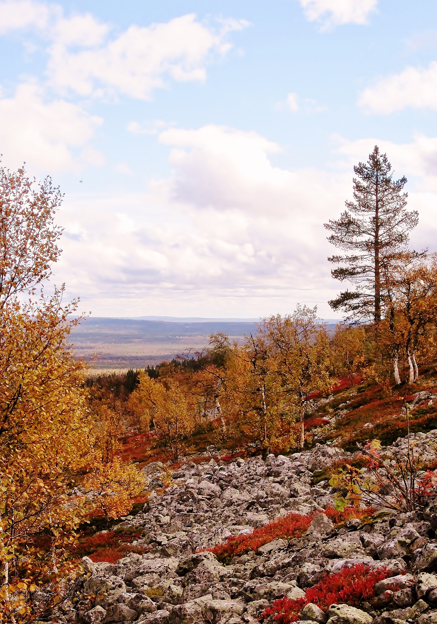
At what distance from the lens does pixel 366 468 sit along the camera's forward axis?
13.4 m

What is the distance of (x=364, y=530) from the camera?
11.8 m

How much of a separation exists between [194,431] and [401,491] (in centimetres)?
5201

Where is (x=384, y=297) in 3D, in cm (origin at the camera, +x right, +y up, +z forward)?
(1481, 126, 3484)

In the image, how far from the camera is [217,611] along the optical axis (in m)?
9.46

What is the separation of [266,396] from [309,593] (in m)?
24.6

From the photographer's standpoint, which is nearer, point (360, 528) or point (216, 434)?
point (360, 528)

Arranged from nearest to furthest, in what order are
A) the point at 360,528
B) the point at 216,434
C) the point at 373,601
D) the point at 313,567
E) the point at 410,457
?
the point at 373,601, the point at 313,567, the point at 360,528, the point at 410,457, the point at 216,434

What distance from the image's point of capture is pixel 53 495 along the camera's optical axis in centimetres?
1066

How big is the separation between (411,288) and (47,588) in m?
31.8

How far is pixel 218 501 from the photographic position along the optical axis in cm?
2342

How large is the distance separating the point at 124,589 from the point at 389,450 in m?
13.9

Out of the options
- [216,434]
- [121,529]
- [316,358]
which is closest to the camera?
[121,529]

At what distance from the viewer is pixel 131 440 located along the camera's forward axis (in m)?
77.3

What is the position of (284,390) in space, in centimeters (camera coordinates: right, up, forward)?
(563, -667, 3309)

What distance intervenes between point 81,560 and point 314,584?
35.8ft

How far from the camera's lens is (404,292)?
33344mm

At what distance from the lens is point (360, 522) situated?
12375 mm

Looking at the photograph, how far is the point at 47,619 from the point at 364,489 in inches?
460

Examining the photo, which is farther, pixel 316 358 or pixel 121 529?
pixel 316 358

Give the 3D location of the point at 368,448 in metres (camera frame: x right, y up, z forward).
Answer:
(7.43, -6.76, 19.33)

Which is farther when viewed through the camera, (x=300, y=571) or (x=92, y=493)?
(x=92, y=493)

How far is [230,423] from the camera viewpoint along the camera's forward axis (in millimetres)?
38219
